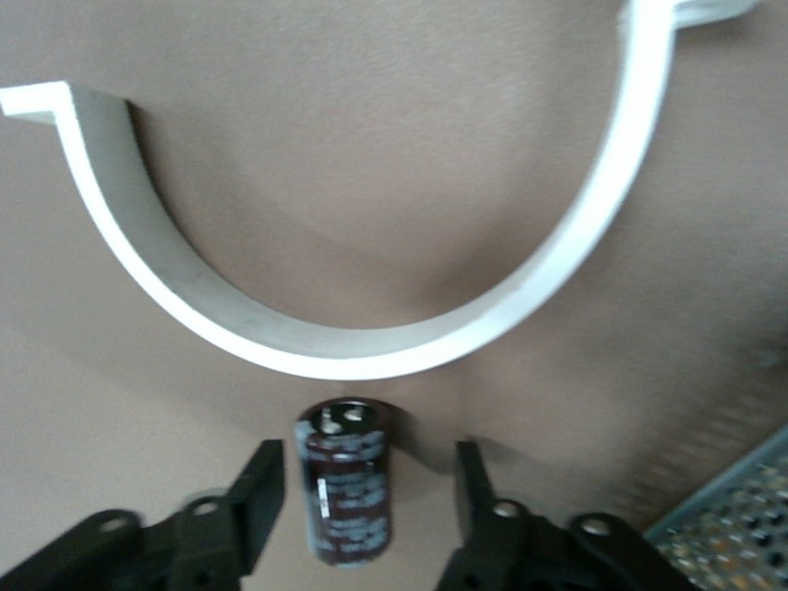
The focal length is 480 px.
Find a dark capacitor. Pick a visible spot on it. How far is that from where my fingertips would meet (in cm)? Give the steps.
Where the fingertips would meet: at (368, 481), depth ≈ 16.4 cm
Dark capacitor: at (349, 486), depth ≈ 14.5 cm
Ahead = object depth - fingertip depth = 14.5 - 16.4 = -1.9 cm
Right of the fingertips ≈ -0.5 cm
Down from the fingertips ≈ -0.6 cm
Distance = √(ahead² + right² + down²) = √((-1.9)² + (-0.5)² + (-0.6)²) = 2.1 cm
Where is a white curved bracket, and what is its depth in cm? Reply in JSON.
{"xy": [334, 351], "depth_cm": 14.1}
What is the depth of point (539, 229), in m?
0.133
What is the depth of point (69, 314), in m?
0.186
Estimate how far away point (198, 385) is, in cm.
17.9
